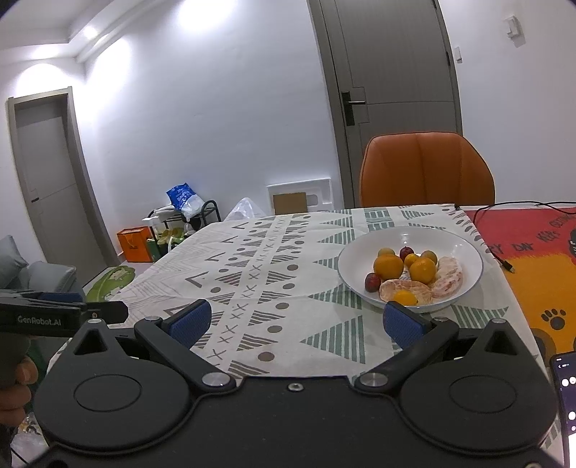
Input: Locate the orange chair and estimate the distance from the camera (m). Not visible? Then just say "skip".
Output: (427, 169), 0.8 m
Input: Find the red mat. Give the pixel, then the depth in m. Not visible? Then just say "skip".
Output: (522, 234), 0.4 m
